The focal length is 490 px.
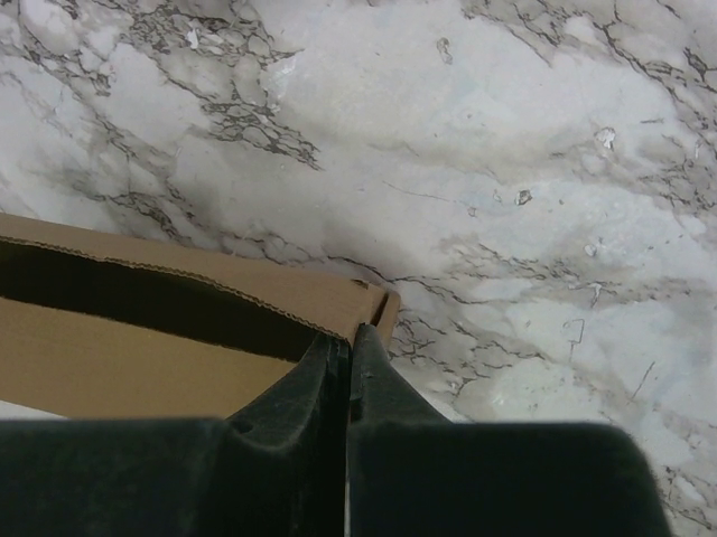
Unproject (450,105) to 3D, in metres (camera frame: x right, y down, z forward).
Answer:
(0.045, -0.078, 0.232)

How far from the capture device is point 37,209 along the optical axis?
28.7cm

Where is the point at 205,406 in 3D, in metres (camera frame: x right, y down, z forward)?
(-0.056, 0.051, 0.179)

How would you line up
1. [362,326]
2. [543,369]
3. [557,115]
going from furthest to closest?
1. [543,369]
2. [557,115]
3. [362,326]

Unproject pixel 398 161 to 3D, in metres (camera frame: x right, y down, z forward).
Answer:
(0.020, -0.053, 0.242)

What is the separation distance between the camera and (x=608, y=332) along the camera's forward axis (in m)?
0.239

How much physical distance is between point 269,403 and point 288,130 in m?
0.190

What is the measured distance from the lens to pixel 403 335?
0.259 meters

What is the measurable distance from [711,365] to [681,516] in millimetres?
86

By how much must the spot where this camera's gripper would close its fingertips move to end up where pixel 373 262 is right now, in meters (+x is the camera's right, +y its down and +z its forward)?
(0.010, -0.023, 0.106)

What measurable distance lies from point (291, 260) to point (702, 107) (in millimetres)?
208

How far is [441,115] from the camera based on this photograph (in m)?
0.234

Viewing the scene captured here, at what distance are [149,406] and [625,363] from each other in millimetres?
221

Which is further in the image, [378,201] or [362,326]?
[378,201]

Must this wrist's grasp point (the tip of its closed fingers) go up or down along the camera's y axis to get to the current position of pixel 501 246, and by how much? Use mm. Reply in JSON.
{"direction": "up", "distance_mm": 31}

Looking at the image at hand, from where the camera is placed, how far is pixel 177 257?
183 millimetres

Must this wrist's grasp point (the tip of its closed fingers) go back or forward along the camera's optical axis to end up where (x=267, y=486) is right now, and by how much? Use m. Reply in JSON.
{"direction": "back", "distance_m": 0.102}

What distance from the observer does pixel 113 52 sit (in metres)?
0.259

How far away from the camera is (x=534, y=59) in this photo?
221mm

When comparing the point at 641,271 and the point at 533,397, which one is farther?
the point at 533,397

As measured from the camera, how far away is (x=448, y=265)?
248mm

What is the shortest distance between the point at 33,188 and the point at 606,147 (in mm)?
311

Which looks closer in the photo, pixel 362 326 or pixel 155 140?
pixel 362 326

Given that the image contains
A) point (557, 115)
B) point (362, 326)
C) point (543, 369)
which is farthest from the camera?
point (543, 369)

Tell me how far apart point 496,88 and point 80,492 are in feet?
0.769

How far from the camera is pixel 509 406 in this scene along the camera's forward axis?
0.257 metres

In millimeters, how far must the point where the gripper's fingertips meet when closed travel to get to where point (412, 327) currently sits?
113
